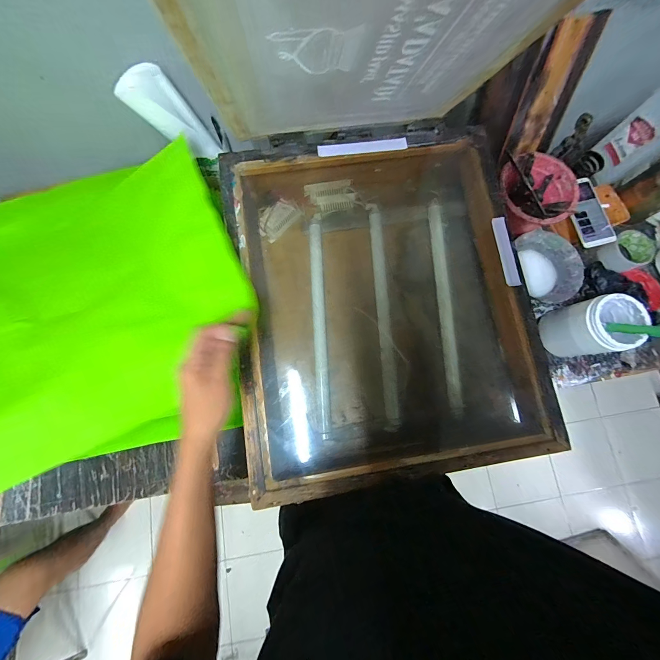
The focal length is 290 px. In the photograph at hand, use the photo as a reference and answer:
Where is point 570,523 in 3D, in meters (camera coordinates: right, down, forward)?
(1.024, 0.825, 1.220)

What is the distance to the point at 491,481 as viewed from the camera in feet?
4.352

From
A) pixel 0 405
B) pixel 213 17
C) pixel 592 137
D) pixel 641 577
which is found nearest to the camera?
pixel 213 17

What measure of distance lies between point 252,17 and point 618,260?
809 mm

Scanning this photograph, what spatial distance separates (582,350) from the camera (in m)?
0.549

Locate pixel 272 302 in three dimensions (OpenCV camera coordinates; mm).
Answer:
(-124, -59, 614)

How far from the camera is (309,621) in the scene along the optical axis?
339 mm

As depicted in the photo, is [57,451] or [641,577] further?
[641,577]

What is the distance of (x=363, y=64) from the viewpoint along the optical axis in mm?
302

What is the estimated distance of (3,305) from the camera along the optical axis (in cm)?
46.6

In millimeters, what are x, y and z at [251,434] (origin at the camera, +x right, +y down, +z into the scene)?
(-121, 161, 441)

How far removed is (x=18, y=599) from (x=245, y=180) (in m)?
1.281

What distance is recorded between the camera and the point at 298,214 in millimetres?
614

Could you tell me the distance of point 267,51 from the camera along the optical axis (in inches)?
10.40

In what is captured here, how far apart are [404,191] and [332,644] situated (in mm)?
777

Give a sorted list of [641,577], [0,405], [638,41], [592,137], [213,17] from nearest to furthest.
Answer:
[213,17], [0,405], [638,41], [592,137], [641,577]

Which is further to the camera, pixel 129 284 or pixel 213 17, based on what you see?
pixel 129 284

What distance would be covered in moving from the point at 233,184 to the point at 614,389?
67.62 inches

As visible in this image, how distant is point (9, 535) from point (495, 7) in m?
2.102

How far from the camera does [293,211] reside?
24.05 inches

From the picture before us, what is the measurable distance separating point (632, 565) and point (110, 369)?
1.816 m

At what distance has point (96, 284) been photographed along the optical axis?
1.584 feet

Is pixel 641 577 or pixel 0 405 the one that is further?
pixel 641 577
